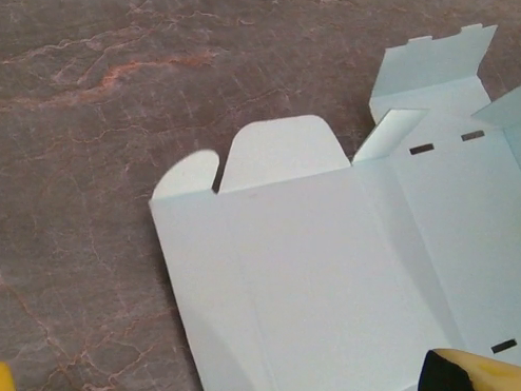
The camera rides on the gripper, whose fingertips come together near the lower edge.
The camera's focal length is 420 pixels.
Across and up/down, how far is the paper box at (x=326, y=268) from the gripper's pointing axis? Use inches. 2.6 inches right / 2.5 inches down
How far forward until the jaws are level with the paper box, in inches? Approx. 5.7 inches
